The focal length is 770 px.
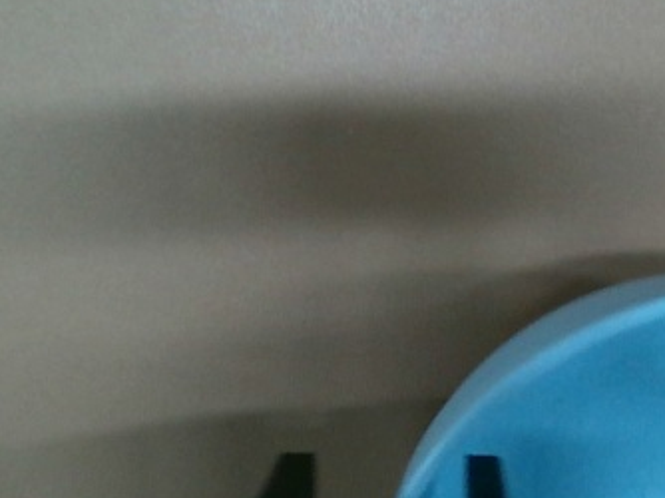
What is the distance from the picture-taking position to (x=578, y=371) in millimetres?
168

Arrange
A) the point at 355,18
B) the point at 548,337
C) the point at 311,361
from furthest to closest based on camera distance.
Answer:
the point at 311,361
the point at 355,18
the point at 548,337

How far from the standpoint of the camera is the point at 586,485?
0.578ft

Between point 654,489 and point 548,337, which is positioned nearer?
point 548,337

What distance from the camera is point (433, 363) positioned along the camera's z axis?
17.9 cm

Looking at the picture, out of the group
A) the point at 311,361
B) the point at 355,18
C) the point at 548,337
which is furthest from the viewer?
the point at 311,361

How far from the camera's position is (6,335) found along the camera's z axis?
0.184m

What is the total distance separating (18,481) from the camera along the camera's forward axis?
195 millimetres

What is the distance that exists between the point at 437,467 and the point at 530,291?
0.055 metres

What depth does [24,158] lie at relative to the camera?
0.566 feet

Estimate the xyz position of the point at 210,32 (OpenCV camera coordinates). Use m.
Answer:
(-0.025, -0.045, 0.162)

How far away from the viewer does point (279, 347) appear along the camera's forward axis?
180 millimetres

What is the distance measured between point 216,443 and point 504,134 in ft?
0.322

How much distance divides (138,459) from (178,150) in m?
0.074

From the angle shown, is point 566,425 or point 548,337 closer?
point 548,337

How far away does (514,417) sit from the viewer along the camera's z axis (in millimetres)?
172

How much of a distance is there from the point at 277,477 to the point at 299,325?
0.119ft

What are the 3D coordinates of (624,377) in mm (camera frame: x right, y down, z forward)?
(65, 29, 167)

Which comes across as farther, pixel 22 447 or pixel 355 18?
pixel 22 447

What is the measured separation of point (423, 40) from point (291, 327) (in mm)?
70

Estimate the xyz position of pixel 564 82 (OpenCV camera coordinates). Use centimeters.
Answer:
(4.9, -3.6, 15.9)

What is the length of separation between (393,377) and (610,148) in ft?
0.235

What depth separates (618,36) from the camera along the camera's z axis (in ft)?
0.509
